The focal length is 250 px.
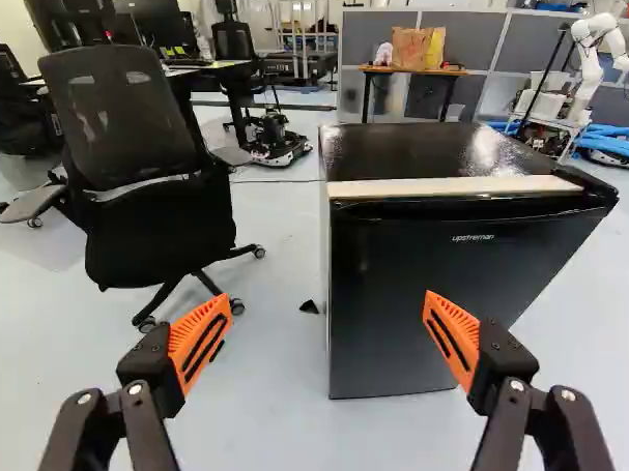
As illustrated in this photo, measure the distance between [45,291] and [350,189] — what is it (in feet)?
5.767

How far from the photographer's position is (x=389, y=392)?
804 millimetres

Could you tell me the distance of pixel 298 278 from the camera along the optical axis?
1.282 meters

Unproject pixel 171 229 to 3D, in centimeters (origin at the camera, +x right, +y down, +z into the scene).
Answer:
(-47.6, -1.9, 85.0)

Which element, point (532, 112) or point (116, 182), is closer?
point (116, 182)

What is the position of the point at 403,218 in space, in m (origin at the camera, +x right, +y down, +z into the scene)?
(0.134, -0.024, 0.364)

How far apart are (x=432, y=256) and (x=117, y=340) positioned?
4.238 ft

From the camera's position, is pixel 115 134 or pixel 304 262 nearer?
pixel 115 134

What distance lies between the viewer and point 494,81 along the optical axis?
258.2 centimetres

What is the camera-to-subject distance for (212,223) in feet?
2.892

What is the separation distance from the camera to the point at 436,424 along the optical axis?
755mm

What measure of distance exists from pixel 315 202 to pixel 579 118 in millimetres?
2355

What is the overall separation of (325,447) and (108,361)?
90.7 centimetres

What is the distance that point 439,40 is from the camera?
2.218 metres

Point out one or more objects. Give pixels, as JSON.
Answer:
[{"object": "black fridge", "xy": [432, 287]}, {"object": "black office chair", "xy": [142, 184]}]

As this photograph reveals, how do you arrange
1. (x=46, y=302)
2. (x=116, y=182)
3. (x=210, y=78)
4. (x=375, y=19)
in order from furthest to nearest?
(x=375, y=19), (x=210, y=78), (x=46, y=302), (x=116, y=182)

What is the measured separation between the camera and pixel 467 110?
2800 mm

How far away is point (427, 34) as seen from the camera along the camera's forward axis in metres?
2.137
